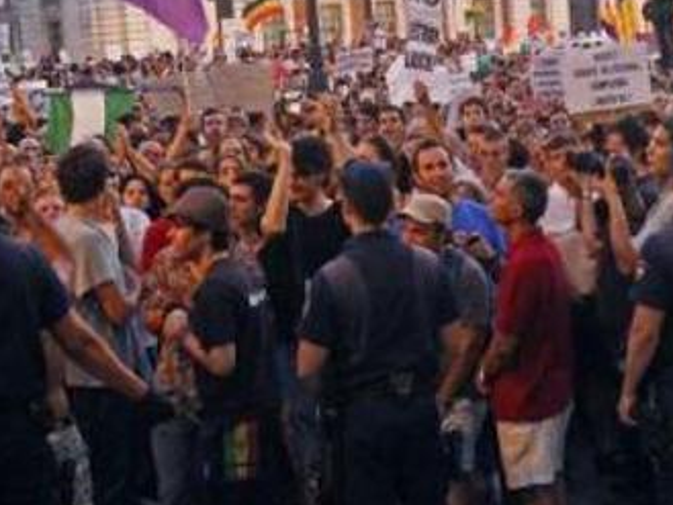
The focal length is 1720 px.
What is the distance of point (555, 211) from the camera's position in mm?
8143

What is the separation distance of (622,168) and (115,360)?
3.36m

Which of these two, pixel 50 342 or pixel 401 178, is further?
pixel 401 178

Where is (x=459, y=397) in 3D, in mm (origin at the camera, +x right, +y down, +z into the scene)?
(486, 576, 6826)

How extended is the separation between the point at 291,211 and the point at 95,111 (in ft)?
23.2

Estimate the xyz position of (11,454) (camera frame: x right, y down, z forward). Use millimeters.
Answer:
(-1018, 637, 5604)

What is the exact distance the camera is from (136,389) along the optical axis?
19.3 ft

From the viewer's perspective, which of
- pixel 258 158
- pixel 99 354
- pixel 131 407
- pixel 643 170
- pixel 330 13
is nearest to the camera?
pixel 99 354

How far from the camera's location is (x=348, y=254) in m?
5.88

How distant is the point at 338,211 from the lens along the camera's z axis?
24.5ft

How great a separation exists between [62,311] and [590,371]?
340 cm

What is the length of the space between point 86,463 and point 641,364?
2.00 m

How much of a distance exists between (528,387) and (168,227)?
80.1 inches

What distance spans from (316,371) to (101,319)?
4.73 ft

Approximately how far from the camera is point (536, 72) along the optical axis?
13.3m

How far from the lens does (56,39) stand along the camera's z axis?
207ft

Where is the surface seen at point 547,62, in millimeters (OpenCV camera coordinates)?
(1638, -1485, 13307)

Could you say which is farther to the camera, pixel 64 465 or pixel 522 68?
pixel 522 68

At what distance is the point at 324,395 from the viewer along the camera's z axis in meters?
5.96

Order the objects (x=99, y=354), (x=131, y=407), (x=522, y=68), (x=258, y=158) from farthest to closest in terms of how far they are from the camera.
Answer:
(x=522, y=68)
(x=258, y=158)
(x=131, y=407)
(x=99, y=354)

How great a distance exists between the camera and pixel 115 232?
24.8ft

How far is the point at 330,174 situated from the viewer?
7.50 m

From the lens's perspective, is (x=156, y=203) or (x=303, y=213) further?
(x=156, y=203)
